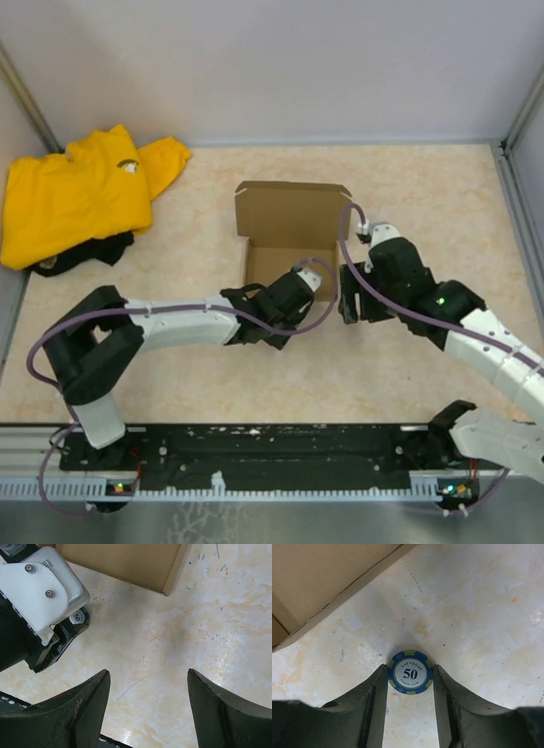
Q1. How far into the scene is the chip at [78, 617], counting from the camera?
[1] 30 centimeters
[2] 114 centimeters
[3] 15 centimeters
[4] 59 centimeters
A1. 1

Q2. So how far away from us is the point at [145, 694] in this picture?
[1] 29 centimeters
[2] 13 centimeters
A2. 1

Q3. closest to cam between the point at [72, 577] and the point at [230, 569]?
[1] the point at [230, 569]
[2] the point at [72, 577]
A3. 2

